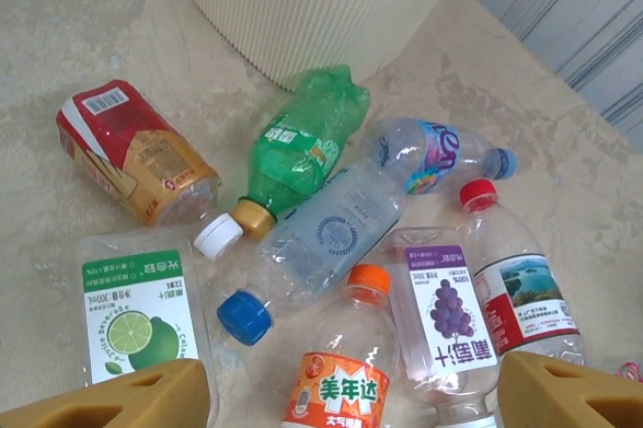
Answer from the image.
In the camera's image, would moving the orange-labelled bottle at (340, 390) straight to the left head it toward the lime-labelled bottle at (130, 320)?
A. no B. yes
B
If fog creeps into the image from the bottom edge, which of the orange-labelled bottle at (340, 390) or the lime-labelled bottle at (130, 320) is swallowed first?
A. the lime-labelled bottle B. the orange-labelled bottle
B
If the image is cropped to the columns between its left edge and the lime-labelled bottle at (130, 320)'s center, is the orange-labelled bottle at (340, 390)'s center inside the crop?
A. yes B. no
B
